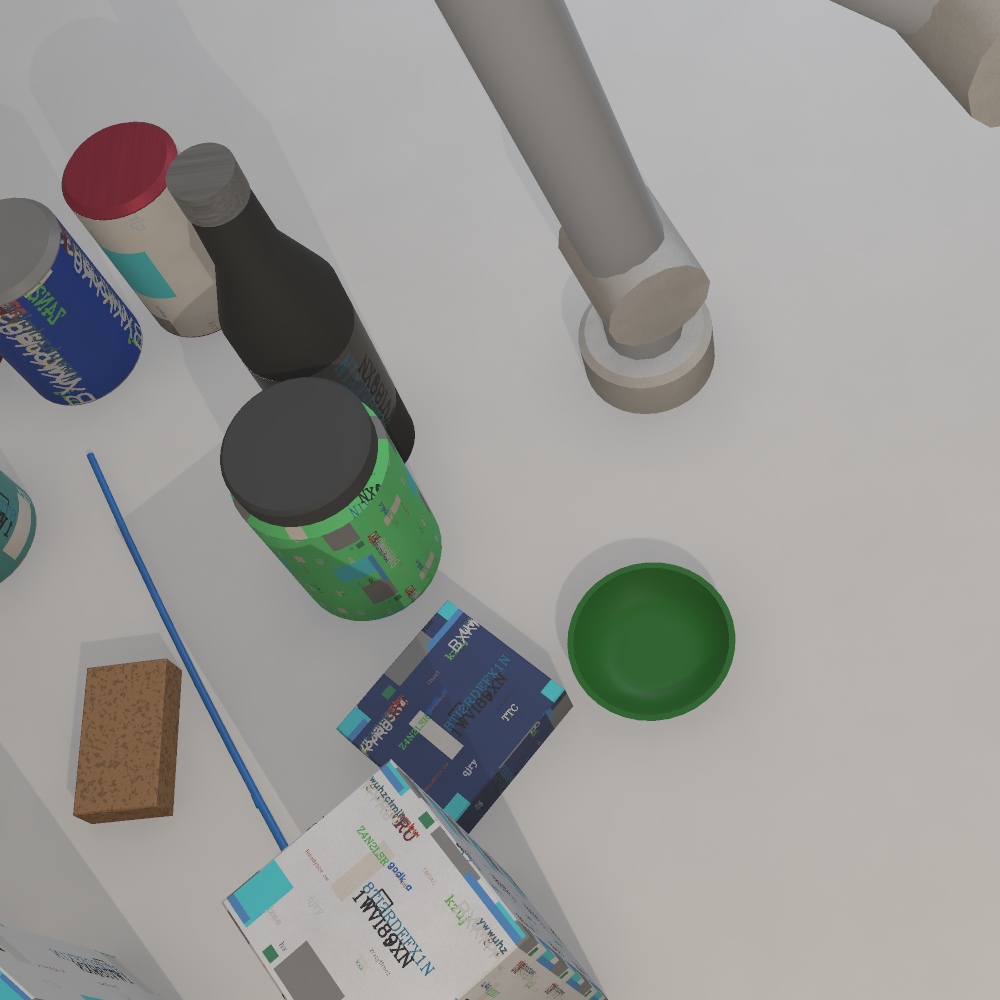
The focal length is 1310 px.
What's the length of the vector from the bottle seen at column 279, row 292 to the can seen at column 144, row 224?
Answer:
Around 15.6 centimetres
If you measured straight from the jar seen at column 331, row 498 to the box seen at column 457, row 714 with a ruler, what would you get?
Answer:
Around 12.7 centimetres
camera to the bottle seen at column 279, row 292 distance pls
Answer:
Around 58.0 centimetres
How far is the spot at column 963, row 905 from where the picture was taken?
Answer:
Around 56.9 centimetres
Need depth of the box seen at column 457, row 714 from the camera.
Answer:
Around 62.3 centimetres
